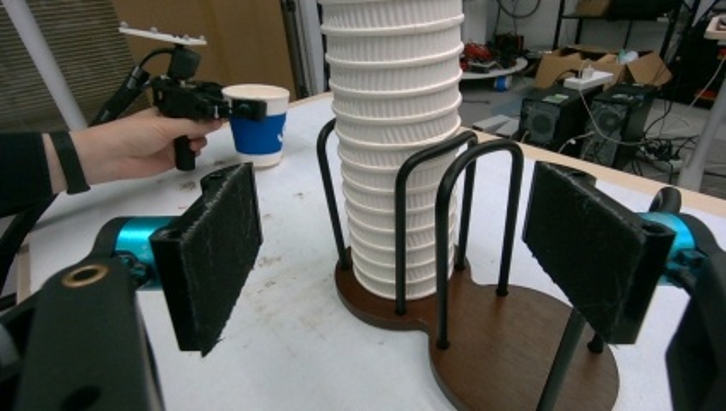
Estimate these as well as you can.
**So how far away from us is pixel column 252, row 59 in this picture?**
It's 1929mm away.

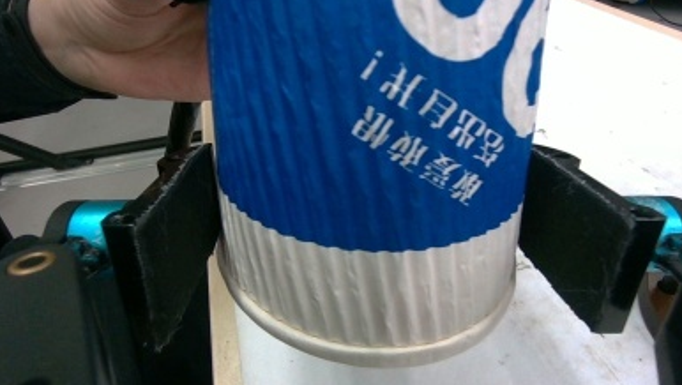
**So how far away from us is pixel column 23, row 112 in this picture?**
It's 249mm away.

